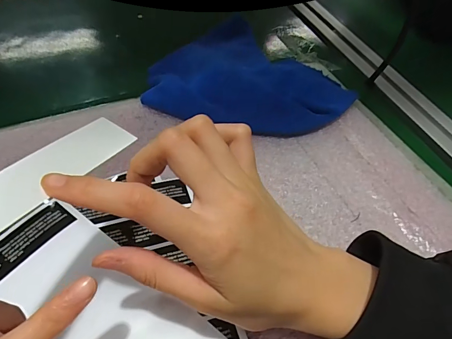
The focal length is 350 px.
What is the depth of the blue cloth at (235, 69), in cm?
36.2
